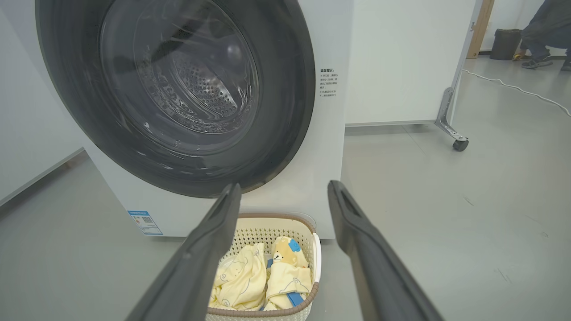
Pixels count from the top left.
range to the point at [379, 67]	38.4 inches
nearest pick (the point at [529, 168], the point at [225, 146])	the point at [225, 146]
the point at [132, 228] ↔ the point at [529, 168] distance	58.8 inches
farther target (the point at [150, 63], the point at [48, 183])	the point at [48, 183]
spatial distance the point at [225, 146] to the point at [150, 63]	8.5 inches
